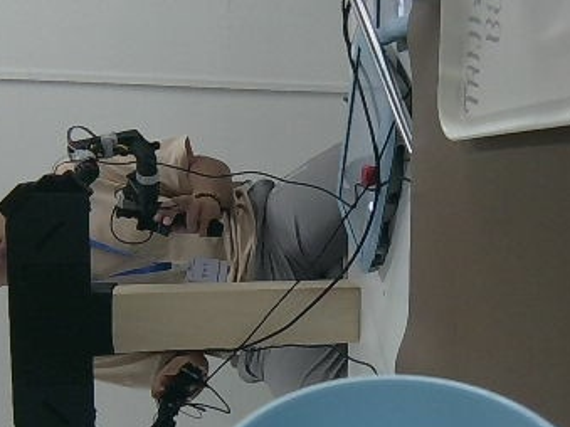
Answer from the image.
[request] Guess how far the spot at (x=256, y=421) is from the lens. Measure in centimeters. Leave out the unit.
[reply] 18.2
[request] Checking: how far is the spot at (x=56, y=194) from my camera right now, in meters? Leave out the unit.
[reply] 1.192
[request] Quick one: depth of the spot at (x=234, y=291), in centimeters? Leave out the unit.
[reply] 124.2
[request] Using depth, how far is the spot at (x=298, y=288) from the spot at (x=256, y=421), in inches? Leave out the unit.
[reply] 42.1
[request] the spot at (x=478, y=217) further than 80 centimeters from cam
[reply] No
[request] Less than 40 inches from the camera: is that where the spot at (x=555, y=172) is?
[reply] Yes
